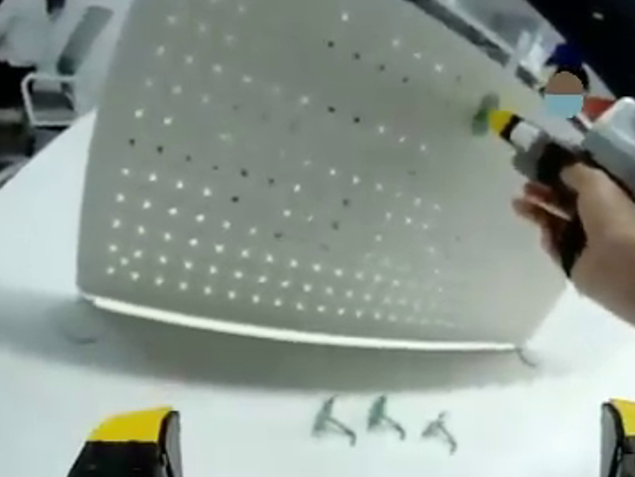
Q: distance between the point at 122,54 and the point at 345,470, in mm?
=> Roughly 394 mm.
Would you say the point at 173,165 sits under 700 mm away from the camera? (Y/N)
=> Y
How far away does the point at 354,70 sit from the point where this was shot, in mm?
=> The depth is 300 mm.
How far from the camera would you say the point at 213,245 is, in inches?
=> I'd estimate 13.9 in.
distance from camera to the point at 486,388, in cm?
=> 47.4 cm, roughly.
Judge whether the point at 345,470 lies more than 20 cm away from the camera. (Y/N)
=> Y
